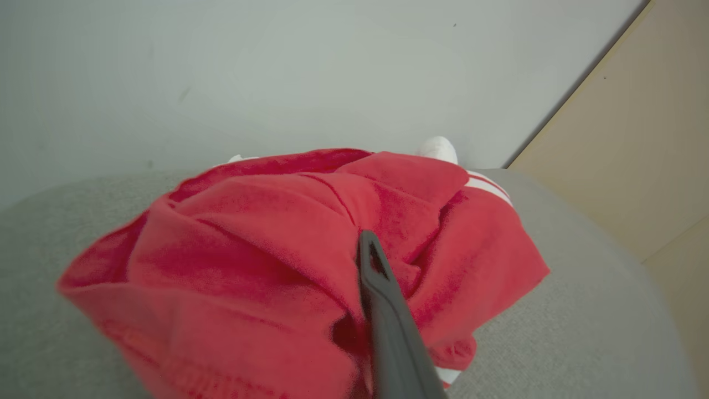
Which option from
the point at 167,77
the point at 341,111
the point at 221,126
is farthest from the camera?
the point at 341,111

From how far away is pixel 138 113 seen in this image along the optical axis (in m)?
0.27

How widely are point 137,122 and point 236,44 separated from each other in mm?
132

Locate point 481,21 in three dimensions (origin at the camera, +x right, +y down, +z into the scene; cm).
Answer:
(20.1, -31.5, 41.1)

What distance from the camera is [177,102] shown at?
0.921 ft

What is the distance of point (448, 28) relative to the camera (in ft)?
1.28

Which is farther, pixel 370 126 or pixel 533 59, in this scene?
pixel 533 59

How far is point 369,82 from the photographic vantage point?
0.39 m

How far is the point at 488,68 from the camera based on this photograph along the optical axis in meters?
0.51

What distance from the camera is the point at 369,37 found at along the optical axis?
13.35 inches

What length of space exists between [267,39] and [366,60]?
0.458 feet

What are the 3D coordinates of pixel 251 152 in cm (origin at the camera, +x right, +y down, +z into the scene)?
(-14.4, -9.7, 37.8)

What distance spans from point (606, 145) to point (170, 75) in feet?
3.05

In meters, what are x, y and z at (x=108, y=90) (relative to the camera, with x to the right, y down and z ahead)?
(-0.230, -0.123, 0.240)

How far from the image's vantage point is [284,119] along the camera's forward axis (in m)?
0.37

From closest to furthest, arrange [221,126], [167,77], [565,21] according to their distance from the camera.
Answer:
[167,77], [221,126], [565,21]

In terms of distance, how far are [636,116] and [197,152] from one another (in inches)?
36.78

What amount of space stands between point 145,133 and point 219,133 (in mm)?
77

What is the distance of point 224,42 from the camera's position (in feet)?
0.86

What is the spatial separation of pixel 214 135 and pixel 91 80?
0.403 feet

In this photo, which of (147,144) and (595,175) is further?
(595,175)

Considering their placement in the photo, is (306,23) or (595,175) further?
(595,175)

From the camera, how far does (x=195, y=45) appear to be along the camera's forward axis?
25.2 centimetres
